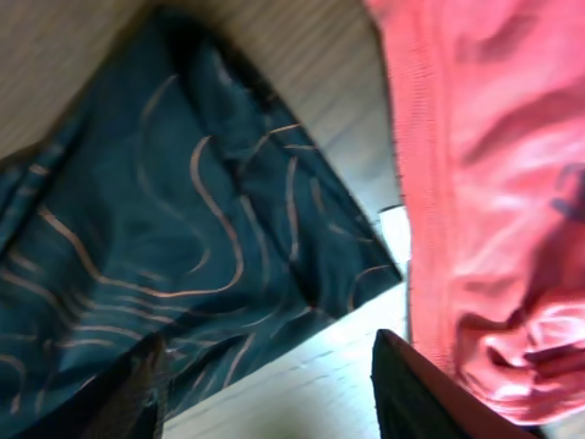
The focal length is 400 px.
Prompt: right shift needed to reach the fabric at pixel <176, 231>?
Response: no

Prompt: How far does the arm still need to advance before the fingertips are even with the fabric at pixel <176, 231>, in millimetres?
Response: Around 96 mm forward.

